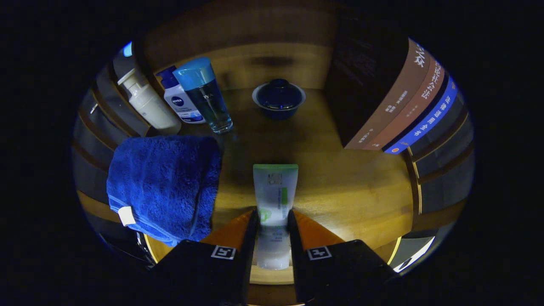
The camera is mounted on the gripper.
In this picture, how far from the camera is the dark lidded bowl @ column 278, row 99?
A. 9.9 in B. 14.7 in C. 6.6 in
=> C.
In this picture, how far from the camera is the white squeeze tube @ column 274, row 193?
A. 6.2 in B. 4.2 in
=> A.
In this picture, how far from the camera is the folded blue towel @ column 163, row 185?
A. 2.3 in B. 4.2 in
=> B.
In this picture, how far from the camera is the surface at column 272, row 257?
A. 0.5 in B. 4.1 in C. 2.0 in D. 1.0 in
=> B.
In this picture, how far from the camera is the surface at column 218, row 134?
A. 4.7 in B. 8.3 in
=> B.
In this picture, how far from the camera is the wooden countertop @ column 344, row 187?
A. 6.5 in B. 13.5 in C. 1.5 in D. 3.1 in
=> A.
